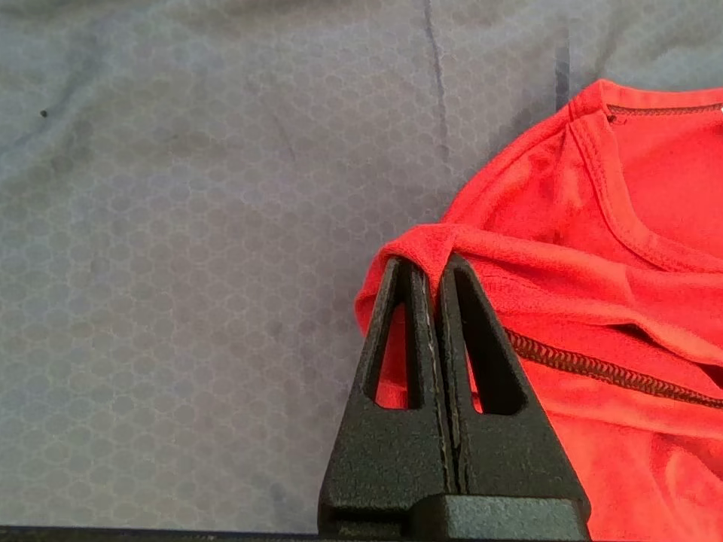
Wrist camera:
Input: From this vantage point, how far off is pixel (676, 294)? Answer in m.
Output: 0.196 m.
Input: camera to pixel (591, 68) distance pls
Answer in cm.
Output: 22.7 cm from the camera.
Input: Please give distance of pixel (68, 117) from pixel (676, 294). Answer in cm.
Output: I'd say 24.3 cm.
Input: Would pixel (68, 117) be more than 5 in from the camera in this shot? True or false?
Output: True
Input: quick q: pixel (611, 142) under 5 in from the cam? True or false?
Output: False
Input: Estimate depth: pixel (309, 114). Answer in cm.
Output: The camera is 19.6 cm from pixel (309, 114).
